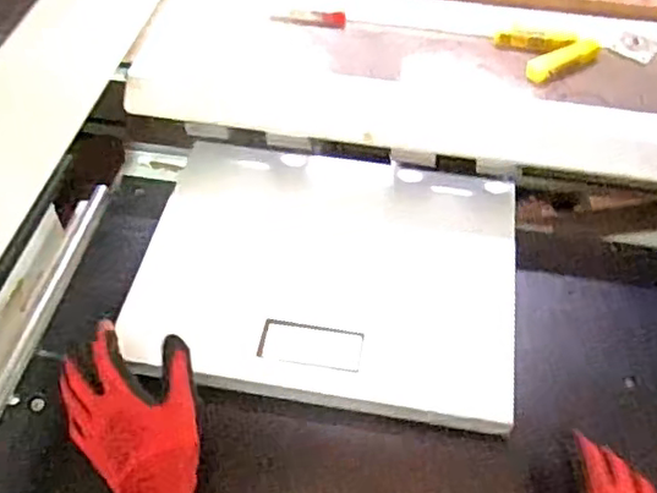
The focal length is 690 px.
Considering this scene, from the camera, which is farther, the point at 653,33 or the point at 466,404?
the point at 653,33

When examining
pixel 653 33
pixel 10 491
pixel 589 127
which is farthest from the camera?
pixel 653 33

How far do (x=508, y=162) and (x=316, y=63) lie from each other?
246 millimetres

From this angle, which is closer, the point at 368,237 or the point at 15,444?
the point at 15,444

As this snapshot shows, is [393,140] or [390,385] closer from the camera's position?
[390,385]

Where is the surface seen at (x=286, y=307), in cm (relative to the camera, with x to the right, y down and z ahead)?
(-4.1, 6.1, 68.5)

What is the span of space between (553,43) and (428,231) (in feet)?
0.853

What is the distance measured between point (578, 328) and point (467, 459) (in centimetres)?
18.3

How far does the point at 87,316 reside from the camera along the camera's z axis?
0.672m

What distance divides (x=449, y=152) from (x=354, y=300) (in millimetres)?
197

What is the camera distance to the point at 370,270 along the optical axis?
2.398 ft

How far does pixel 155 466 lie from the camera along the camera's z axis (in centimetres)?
54.7

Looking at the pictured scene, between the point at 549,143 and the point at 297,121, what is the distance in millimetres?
272

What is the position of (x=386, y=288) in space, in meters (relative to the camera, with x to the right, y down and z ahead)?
(0.059, 0.043, 0.714)

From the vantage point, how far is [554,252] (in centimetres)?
106.6

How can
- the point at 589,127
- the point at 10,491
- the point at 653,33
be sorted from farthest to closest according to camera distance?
the point at 653,33, the point at 589,127, the point at 10,491

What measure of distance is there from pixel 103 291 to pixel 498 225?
0.425 metres

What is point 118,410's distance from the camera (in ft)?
1.848

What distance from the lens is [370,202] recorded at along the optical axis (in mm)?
785

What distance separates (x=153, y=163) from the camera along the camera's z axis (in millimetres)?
1170

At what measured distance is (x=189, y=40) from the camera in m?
0.780

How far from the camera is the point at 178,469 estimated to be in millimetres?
551

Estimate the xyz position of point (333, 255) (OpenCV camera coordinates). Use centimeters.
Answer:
(0.5, 0.9, 74.3)
